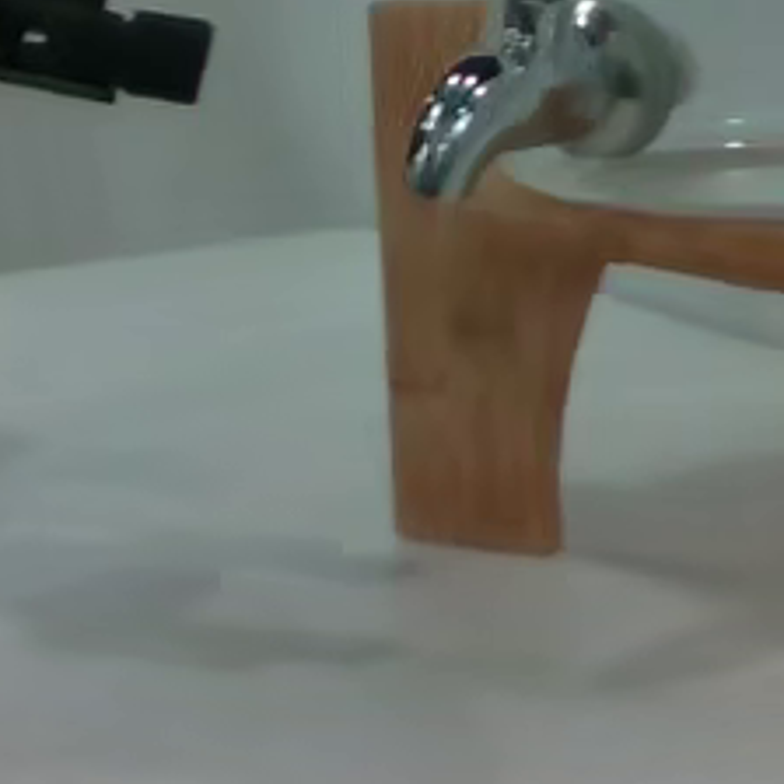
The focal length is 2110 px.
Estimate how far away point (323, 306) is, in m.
0.852
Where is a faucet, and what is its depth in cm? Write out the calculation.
Position in the image: (586, 75)
Endpoints: (502, 30), (665, 118)
Span in pixels = sqrt((665 - 502)^2 + (118 - 30)^2) = 185 px
Actual span: about 4.2 cm
Depth = focal length * actual span / span in pixels = 2110 * 4.2 / 185 = 47.9 cm
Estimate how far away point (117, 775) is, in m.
0.446
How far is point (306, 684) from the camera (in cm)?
49.1
